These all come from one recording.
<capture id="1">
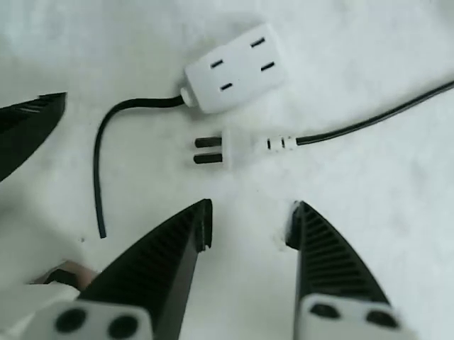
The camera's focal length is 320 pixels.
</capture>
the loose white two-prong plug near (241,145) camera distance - 18 cm.
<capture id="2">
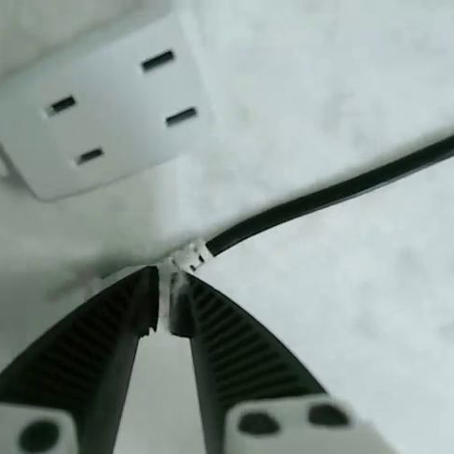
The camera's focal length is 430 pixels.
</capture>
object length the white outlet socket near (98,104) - 5 cm.
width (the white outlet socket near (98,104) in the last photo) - 3 cm.
